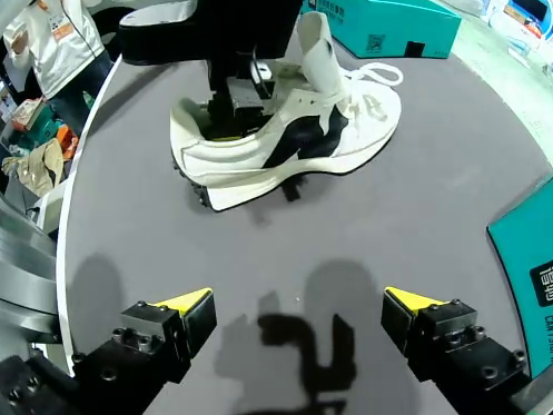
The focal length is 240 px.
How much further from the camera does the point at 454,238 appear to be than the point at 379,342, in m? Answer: 0.034 m.
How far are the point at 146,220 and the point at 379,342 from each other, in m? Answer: 0.306 m.
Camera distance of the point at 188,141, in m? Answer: 0.196 m.
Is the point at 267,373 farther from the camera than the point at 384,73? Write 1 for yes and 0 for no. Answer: 0
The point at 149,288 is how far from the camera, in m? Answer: 0.236 m.
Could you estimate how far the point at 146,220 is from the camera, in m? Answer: 0.276 m.
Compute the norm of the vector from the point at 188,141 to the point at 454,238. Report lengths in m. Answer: 0.307 m.
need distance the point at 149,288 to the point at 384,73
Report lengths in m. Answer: 0.518 m.
